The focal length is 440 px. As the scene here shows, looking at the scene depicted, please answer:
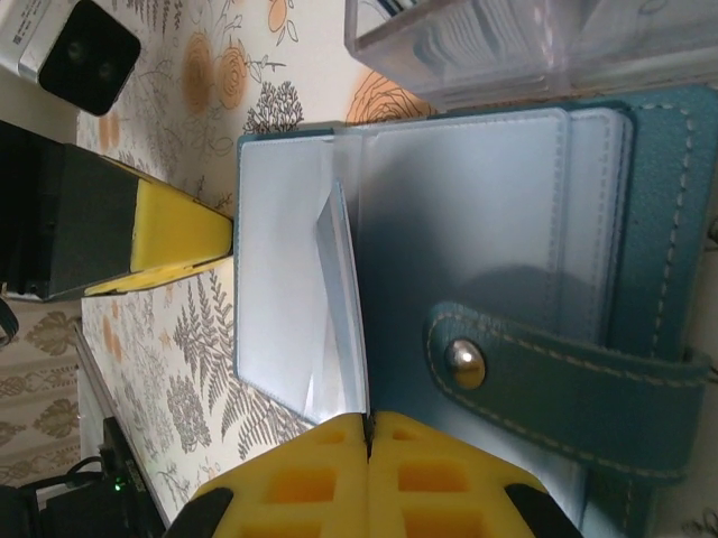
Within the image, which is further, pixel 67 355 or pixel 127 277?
pixel 67 355

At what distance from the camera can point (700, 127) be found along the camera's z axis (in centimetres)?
6.6

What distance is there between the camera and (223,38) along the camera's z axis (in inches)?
7.71

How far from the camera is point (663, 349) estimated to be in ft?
0.24

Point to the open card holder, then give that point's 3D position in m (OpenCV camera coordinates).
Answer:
(482, 224), at (0.026, -0.009, 0.093)

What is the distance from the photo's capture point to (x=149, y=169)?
293 mm

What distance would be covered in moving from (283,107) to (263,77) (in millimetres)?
20

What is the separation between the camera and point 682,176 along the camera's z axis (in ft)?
0.22

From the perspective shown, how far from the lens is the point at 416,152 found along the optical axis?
105 millimetres

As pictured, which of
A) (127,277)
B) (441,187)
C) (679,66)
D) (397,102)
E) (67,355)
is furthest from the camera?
(67,355)

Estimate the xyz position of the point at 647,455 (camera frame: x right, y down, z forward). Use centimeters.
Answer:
(4.6, 3.0, 7.0)

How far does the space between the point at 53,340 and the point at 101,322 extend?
21.0 cm

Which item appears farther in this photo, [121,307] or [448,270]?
[121,307]

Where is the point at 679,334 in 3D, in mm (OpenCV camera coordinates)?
(52, 11, 71)

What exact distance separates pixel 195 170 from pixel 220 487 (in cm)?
20.2

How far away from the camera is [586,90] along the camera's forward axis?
84 millimetres

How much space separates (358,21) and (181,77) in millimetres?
151

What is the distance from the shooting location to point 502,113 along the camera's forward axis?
0.09m
